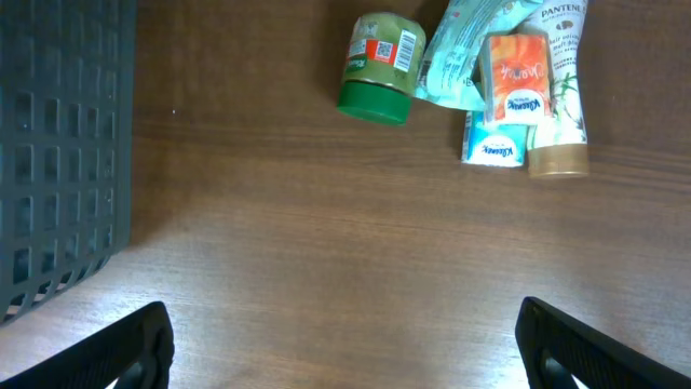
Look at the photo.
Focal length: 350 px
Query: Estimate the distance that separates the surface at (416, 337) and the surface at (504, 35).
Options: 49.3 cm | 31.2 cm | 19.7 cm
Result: 31.2 cm
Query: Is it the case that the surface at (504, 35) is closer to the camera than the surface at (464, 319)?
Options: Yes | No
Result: Yes
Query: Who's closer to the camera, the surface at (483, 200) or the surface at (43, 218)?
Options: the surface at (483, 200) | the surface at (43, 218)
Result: the surface at (43, 218)
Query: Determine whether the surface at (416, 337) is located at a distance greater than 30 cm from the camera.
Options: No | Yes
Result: Yes
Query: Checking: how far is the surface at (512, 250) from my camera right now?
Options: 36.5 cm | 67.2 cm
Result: 36.5 cm
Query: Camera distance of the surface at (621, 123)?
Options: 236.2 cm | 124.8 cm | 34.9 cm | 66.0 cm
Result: 34.9 cm
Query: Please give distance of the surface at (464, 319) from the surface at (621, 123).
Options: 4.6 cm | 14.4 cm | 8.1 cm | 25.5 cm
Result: 25.5 cm
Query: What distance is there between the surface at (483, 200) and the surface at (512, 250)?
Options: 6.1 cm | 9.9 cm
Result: 6.1 cm
